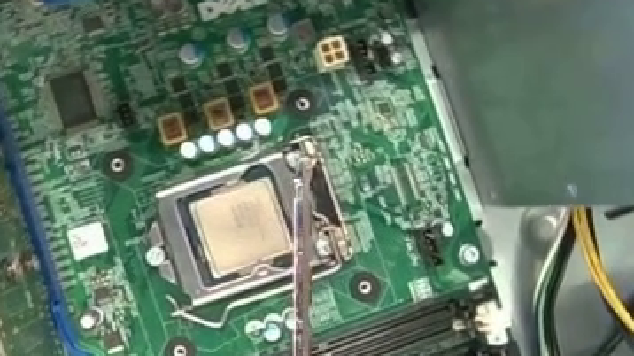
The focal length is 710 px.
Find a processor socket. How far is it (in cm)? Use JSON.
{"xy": [224, 224], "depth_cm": 26.5}
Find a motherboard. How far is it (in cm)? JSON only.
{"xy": [39, 193], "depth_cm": 26.7}
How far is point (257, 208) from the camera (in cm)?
26.6
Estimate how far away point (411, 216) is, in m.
0.28
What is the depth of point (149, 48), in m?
0.27
